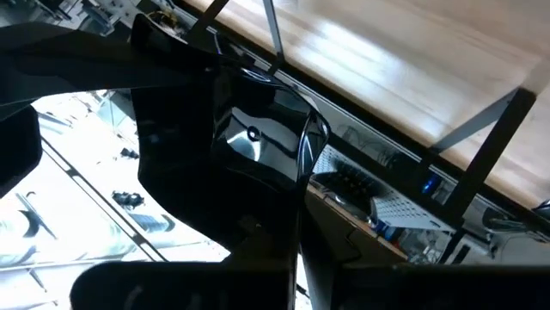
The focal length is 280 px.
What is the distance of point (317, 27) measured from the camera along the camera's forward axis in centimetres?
35.7

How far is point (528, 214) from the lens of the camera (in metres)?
0.392

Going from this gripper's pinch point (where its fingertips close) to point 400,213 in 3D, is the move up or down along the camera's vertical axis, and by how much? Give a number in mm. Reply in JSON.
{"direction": "down", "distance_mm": 41}

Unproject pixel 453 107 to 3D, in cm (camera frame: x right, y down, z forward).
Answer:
(20.1, -5.7, 31.4)

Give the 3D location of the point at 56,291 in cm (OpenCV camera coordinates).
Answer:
(-209.6, 127.1, 261.2)

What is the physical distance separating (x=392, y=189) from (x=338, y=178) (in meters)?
0.078

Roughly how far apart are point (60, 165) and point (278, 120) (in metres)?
4.136

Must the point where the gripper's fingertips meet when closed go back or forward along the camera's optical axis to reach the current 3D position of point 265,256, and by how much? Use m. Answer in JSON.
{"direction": "back", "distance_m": 0.050}

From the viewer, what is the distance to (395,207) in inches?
11.16

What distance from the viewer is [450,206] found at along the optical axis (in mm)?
222

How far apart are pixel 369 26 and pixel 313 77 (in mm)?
203

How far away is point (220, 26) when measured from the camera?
1.845 ft

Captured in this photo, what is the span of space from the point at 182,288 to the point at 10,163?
0.147 m

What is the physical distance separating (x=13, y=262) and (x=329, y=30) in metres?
3.461

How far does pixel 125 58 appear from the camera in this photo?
0.092 meters

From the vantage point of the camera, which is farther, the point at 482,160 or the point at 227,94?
the point at 482,160

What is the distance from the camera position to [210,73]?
0.390 ft

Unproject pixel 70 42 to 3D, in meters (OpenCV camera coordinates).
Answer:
(-0.069, -0.039, 0.093)

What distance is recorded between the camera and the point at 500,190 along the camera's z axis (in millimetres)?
400

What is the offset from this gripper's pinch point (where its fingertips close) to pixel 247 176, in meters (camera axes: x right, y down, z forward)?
(-0.025, -0.010, 0.030)

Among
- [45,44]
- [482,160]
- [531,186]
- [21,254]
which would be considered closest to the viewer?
[45,44]

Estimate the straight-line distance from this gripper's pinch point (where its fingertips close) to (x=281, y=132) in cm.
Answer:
3.6

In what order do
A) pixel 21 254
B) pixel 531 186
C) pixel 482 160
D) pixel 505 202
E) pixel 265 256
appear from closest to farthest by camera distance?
pixel 265 256
pixel 482 160
pixel 531 186
pixel 505 202
pixel 21 254

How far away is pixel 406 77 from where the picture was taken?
0.325m

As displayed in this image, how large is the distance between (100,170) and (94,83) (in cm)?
423.1

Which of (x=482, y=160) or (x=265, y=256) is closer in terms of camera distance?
(x=265, y=256)

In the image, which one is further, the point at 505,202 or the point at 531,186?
the point at 505,202
